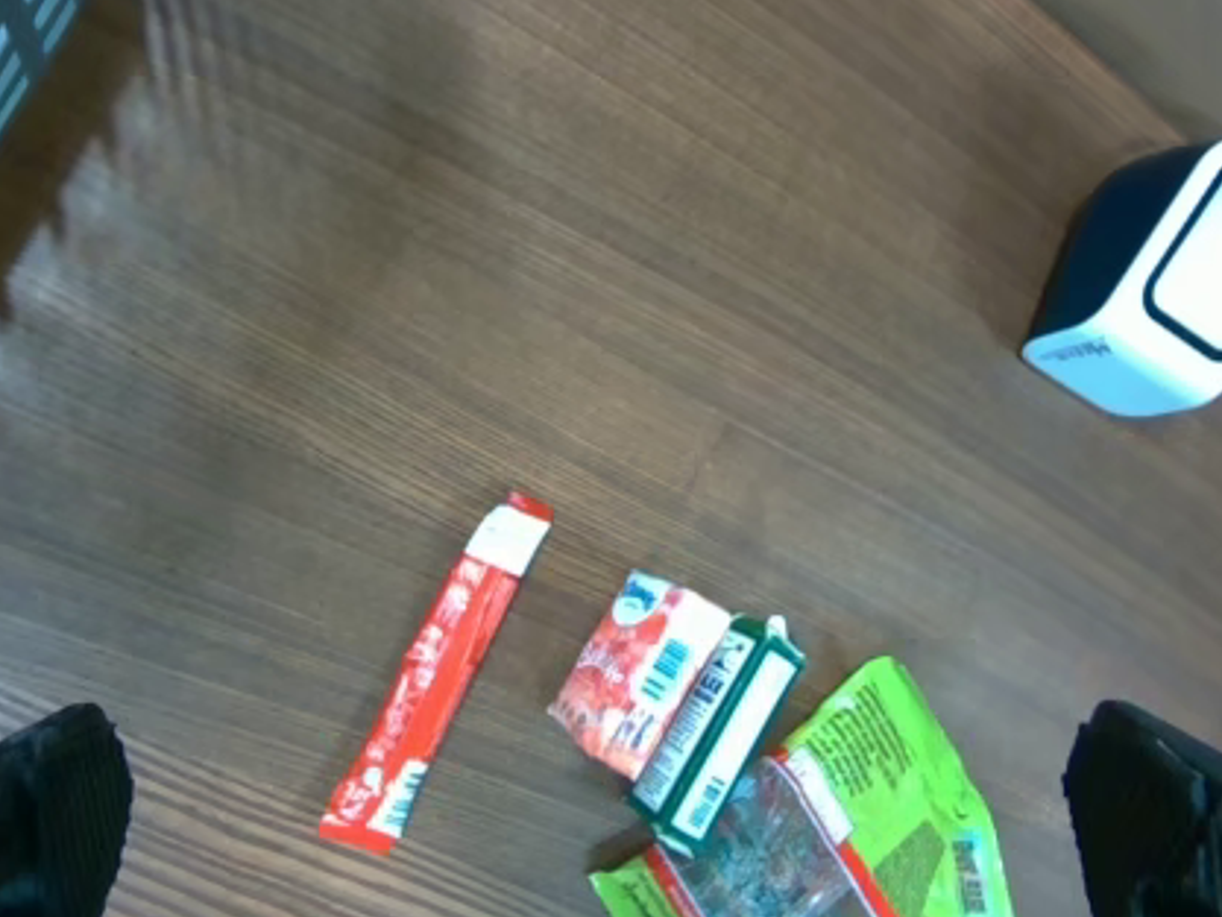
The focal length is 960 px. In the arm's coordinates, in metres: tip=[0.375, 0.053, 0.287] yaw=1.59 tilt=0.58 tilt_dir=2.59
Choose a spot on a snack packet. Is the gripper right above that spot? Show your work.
Snack packet: at (654, 637)
Spot straight below the gripper: (346, 518)
Offset right in the image ≈ 0.113 m
Offset up in the image ≈ -0.044 m
Image right, in the arm's axes = (cos(yaw), sin(yaw)) = (cos(1.59), sin(1.59)) = (-0.019, 1.000)
Image up, in the arm's axes = (-sin(yaw), cos(yaw)) = (-1.000, -0.019)
Move = offset right * image right + offset up * image up = 0.113 * (-0.019, 1.000) + (-0.044) * (-1.000, -0.019) = (0.042, 0.114) m
Target = tip + move = (0.375, 0.053) + (0.042, 0.114) = (0.417, 0.167) m
Length of the move = sqrt(0.042^2 + 0.114^2) = 0.121 m
Lined up (within 0.02 m)? 0.121 >= 0.02, so no
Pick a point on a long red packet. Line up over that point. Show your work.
Long red packet: at (370, 807)
Spot straight below the gripper: (346, 518)
Offset right in the image ≈ 0.010 m
Offset up in the image ≈ -0.113 m
Image right, in the arm's axes = (cos(yaw), sin(yaw)) = (cos(1.59), sin(1.59)) = (-0.019, 1.000)
Image up, in the arm's axes = (-sin(yaw), cos(yaw)) = (-1.000, -0.019)
Move = offset right * image right + offset up * image up = 0.010 * (-0.019, 1.000) + (-0.113) * (-1.000, -0.019) = (0.113, 0.012) m
Target = tip + move = (0.375, 0.053) + (0.113, 0.012) = (0.488, 0.065) m
Length of the move = sqrt(0.113^2 + 0.012^2) = 0.114 m
Lined up before moving (within 0.02 m)? 0.114 >= 0.02, so no
